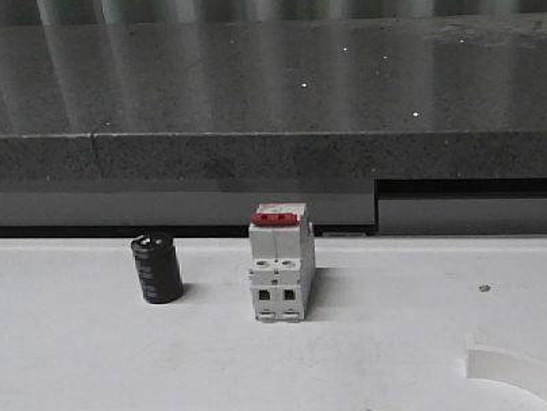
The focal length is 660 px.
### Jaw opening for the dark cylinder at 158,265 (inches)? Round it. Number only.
1

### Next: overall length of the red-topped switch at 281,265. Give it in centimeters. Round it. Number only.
8

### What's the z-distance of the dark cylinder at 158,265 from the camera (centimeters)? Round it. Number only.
48

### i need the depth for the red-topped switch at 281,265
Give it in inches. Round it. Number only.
18

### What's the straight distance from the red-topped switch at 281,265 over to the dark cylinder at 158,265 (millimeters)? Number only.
97

